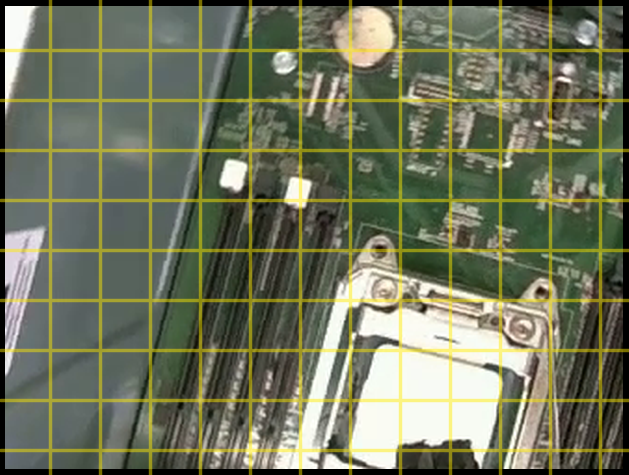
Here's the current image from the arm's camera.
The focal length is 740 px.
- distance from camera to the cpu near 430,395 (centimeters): 23.8
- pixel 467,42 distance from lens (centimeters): 23.8
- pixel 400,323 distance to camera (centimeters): 23.9
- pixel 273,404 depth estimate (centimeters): 24.8
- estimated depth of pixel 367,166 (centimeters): 24.3
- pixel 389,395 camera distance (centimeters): 23.9
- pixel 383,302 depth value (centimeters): 23.9
